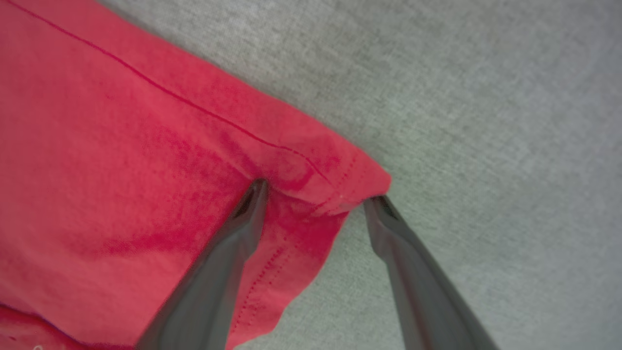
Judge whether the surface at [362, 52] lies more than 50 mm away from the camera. yes
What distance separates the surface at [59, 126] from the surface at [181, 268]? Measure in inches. 2.7
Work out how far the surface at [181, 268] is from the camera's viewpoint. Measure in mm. 103
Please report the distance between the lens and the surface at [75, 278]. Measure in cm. 10.2
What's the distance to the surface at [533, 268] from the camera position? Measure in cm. 11.7
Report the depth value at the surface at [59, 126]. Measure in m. 0.079
